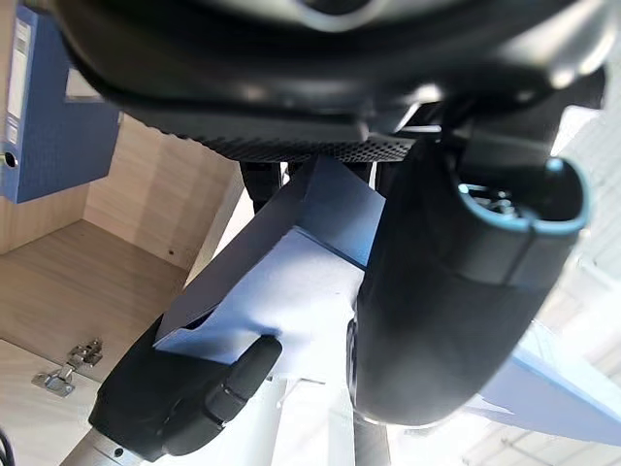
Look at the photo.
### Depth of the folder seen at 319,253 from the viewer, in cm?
8.3 cm.

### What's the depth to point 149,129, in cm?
58.6 cm.

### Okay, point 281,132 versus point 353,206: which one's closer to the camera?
Point 281,132.

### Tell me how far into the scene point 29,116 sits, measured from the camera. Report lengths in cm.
40.0 cm.

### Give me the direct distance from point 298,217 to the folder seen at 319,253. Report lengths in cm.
1.2 cm.

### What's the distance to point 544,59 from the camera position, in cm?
4.0 cm.

